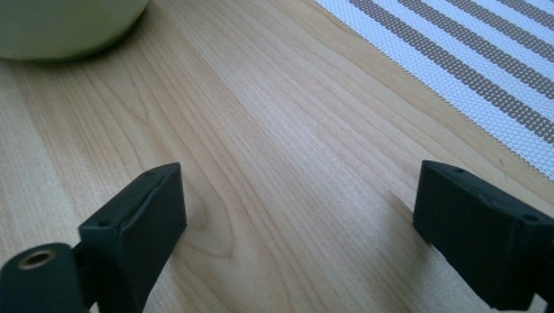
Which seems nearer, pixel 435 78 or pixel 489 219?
pixel 489 219

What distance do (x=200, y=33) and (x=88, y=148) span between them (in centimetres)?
7.8

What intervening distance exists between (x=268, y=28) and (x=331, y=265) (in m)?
0.119

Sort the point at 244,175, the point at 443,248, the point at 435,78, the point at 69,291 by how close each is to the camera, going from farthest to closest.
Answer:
1. the point at 435,78
2. the point at 244,175
3. the point at 443,248
4. the point at 69,291

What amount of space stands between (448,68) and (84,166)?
0.543 ft

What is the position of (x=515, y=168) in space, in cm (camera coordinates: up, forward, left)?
(-0.5, 10.9, -9.3)

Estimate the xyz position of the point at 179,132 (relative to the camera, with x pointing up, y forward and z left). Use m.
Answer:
(0.010, 0.118, 0.040)

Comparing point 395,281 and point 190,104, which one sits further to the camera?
point 190,104

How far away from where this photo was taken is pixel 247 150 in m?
0.113

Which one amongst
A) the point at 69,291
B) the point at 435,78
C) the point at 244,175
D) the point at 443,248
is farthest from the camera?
the point at 435,78

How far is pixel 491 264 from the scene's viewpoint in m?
0.061

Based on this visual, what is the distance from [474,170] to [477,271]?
0.188ft

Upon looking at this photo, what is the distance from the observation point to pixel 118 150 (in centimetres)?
11.3

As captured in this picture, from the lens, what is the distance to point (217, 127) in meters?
0.119

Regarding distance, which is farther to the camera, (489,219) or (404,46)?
(404,46)

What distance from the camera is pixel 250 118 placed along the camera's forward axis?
0.121 metres

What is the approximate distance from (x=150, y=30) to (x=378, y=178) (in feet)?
0.441

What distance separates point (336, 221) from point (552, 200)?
0.080m

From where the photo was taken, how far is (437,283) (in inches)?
3.55

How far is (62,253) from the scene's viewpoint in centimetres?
5.1

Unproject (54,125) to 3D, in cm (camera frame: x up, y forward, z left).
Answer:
(1.3, 11.9, 9.4)

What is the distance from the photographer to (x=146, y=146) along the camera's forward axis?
0.375 ft

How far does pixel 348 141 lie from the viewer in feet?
0.378
